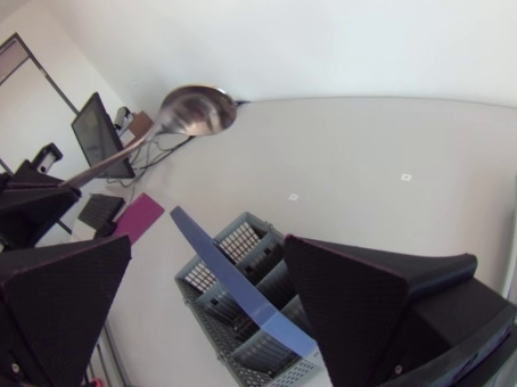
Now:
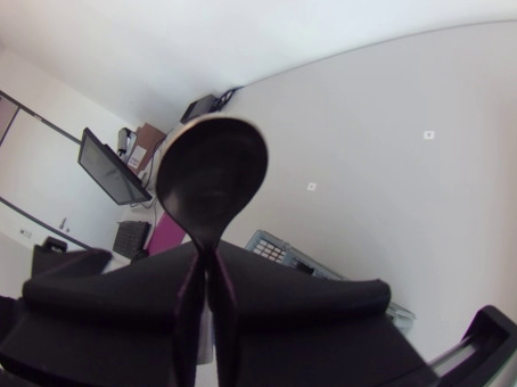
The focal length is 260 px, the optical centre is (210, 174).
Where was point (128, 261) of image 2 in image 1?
[91, 232]
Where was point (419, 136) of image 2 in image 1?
[397, 176]
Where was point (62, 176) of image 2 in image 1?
[46, 136]
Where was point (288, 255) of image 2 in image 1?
[268, 238]
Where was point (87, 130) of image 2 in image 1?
[96, 94]
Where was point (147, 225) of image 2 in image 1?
[121, 202]
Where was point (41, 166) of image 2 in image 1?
[30, 120]
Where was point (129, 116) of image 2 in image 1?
[129, 99]
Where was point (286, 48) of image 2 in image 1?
[301, 78]
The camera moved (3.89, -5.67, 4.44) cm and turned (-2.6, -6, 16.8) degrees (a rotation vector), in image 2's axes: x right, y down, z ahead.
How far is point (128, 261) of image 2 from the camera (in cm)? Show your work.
In image 1: (91, 232)
Lens distortion: too large to triangulate
Estimated depth ~ 104.8 cm
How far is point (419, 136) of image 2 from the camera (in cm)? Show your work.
In image 1: (397, 176)
Lens distortion: too large to triangulate
Estimated depth ~ 29.5 cm
